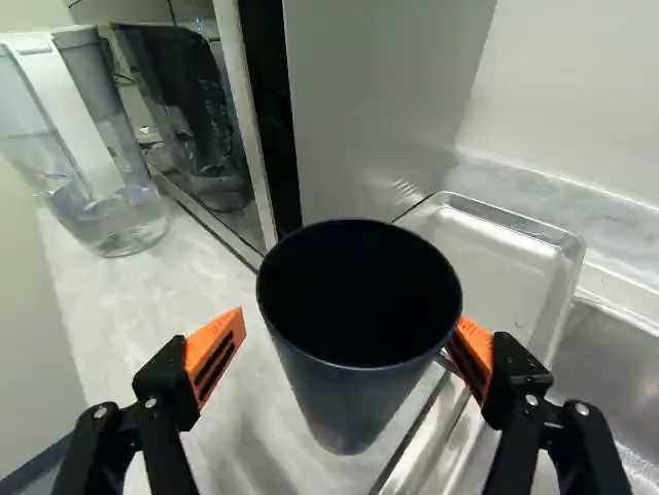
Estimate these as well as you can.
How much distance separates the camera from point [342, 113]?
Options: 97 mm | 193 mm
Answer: 193 mm
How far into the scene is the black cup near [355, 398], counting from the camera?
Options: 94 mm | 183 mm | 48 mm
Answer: 94 mm
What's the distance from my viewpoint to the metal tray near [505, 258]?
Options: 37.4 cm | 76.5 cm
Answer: 37.4 cm
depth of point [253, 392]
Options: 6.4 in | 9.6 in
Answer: 9.6 in
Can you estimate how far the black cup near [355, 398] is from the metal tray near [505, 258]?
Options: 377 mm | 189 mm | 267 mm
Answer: 377 mm
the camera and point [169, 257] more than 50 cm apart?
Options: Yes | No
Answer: No
